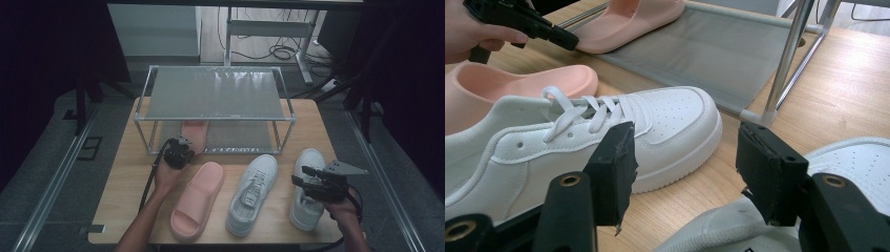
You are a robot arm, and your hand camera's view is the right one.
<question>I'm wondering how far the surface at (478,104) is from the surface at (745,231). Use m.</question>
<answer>0.290 meters</answer>
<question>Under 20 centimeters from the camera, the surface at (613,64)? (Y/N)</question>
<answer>N</answer>
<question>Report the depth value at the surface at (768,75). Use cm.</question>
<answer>32.4 centimeters</answer>
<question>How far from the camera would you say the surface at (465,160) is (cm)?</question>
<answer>19.7 centimeters</answer>
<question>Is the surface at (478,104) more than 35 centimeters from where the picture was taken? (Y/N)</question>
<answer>N</answer>
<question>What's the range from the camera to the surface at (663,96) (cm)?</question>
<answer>22.8 centimeters</answer>
